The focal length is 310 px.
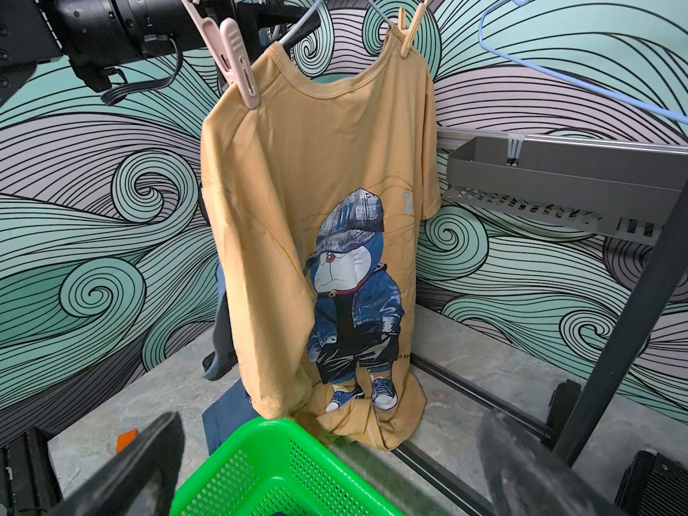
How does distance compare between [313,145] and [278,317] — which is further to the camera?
[313,145]

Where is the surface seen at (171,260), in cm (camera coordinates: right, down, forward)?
(-40.2, 0.5, 69.7)

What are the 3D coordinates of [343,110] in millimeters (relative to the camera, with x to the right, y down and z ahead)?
(-2, -150, 336)

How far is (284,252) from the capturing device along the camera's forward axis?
11.92 inches

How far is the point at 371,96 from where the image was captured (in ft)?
1.163

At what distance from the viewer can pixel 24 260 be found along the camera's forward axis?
50.3 centimetres

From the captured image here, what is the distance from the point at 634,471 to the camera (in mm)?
431

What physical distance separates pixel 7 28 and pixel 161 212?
51.5cm

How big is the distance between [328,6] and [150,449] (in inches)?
30.29

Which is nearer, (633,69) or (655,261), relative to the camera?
(655,261)

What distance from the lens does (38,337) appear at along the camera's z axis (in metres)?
0.549

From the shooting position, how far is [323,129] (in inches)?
13.12

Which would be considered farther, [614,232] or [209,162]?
[614,232]

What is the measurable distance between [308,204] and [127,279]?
515 millimetres

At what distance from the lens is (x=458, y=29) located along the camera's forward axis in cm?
51.0

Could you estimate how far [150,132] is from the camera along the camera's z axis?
590 millimetres

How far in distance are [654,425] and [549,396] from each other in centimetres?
14.0

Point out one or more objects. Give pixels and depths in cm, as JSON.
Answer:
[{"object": "pink clothespin", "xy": [234, 59], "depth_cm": 23.6}]
